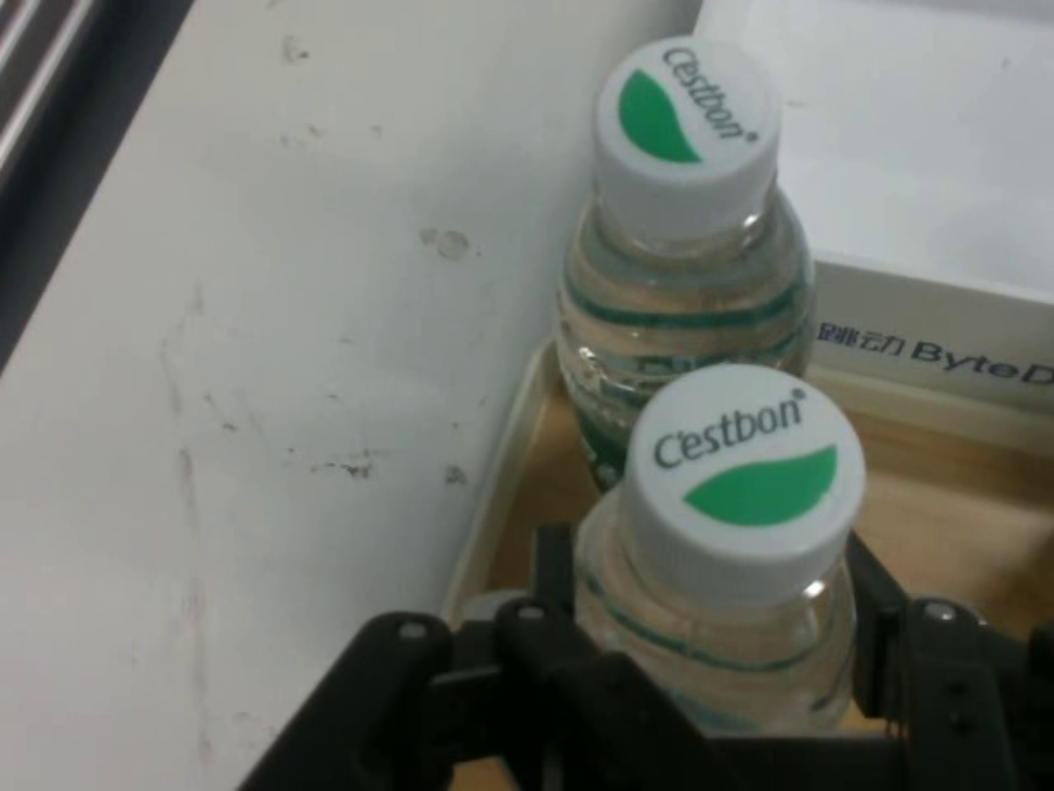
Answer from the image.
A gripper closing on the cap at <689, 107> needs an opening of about 1.2 inches.
